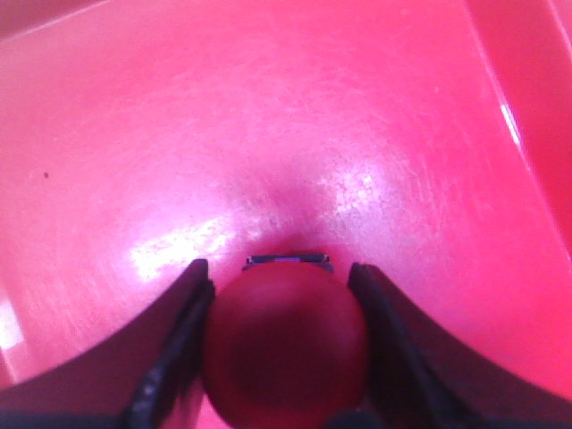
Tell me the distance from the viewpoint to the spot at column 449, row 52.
It's about 17.2cm away.
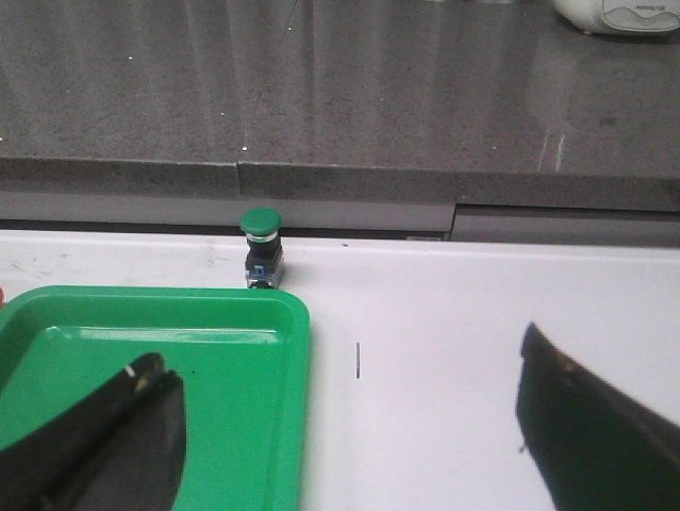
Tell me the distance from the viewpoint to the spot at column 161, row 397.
It's about 10.6cm away.
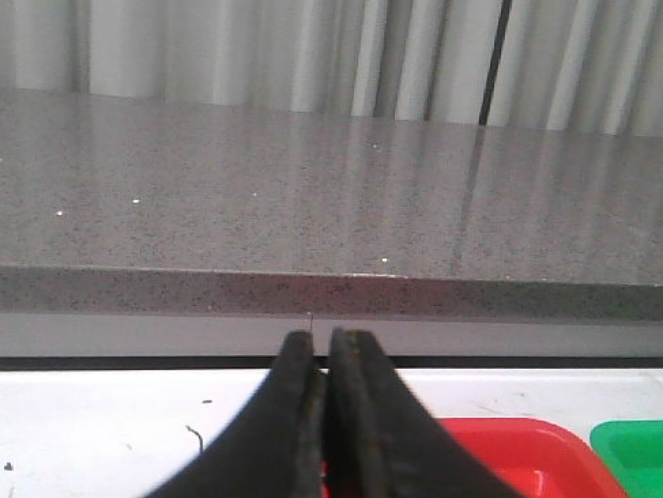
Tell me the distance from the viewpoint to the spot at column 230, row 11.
It's about 104.7cm away.
